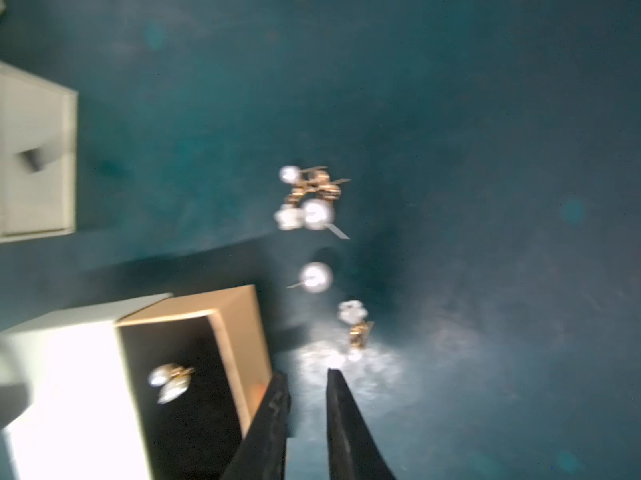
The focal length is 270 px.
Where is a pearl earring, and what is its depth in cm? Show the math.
Position in the image: (316, 277)
Edge pixels: (299, 273), (332, 281)
Size in pixels = √((332 - 299)² + (281 - 273)²) = 34 px
Real size ≈ 1.9 cm
Depth = focal length · real size / size in pixels = 270 · 1.9 / 34 = 15.1 cm
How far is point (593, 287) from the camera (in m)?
0.13
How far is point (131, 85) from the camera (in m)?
0.16
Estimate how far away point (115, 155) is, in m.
0.17
